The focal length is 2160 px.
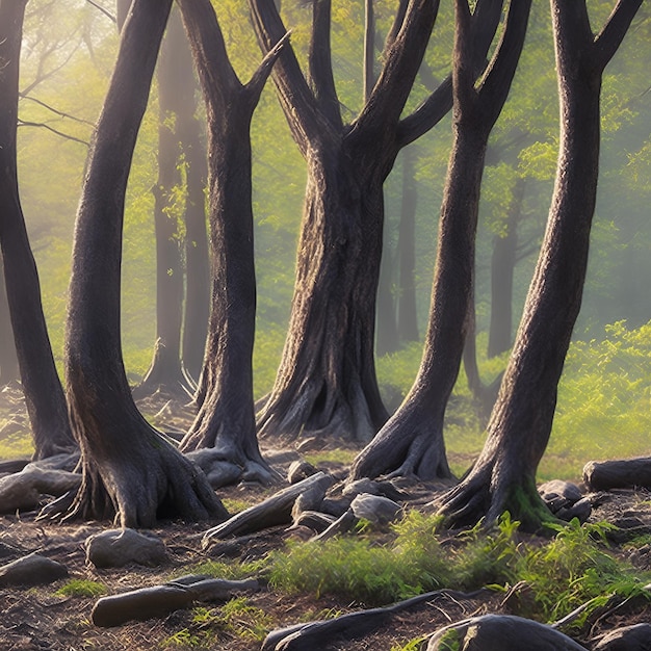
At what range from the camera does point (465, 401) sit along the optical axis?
4741 cm

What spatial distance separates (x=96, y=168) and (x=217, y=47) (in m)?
6.51

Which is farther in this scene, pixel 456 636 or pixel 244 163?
pixel 244 163

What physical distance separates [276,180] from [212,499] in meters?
42.8

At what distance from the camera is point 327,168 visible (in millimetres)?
29750

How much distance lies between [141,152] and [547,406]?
40.4 metres

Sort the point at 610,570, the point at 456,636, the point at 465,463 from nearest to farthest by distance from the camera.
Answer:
the point at 456,636, the point at 610,570, the point at 465,463

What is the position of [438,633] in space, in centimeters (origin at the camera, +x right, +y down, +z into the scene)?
(54, 149, 1044)

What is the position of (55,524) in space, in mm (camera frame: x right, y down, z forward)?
(-2269, 1675, 18203)

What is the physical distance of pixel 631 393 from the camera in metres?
47.0

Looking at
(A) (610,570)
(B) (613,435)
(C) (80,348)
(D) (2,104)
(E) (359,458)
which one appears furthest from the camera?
(B) (613,435)

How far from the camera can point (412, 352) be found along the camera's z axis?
5800 cm

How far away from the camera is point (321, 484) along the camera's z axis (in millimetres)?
17172

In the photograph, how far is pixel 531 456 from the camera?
16.3 meters

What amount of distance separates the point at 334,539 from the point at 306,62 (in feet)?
95.8

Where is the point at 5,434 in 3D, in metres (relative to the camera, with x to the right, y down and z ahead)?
(-5.97, 2.03, 40.44)

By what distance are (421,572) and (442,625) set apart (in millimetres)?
1190

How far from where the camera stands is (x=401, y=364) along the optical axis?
54.9 m

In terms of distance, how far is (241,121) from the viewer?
79.4 feet

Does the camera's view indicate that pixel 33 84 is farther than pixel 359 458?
Yes

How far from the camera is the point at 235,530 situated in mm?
16062

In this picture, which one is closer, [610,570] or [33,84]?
[610,570]

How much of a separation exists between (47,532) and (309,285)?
13200 mm
